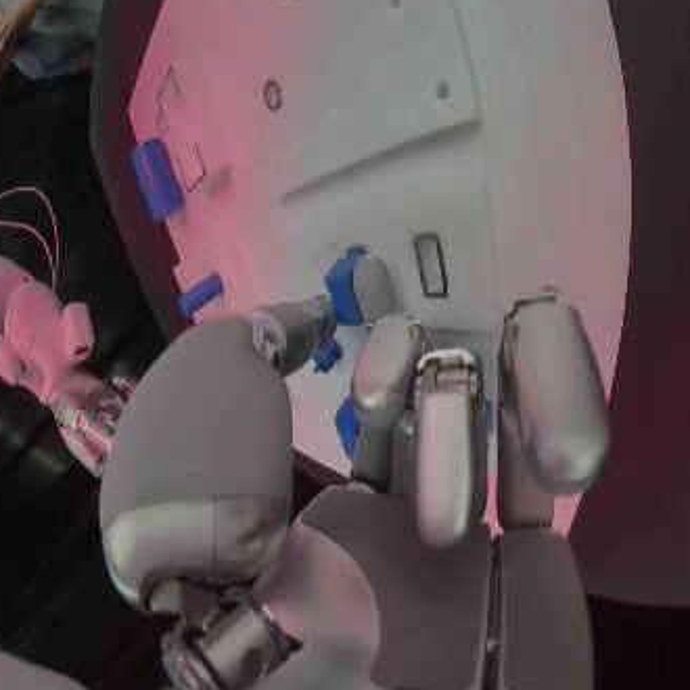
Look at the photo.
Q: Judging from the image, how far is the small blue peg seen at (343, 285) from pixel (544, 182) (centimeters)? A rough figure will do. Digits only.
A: 9
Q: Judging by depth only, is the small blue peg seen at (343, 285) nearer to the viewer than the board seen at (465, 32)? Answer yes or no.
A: no
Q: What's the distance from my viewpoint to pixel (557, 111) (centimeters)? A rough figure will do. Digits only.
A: 7
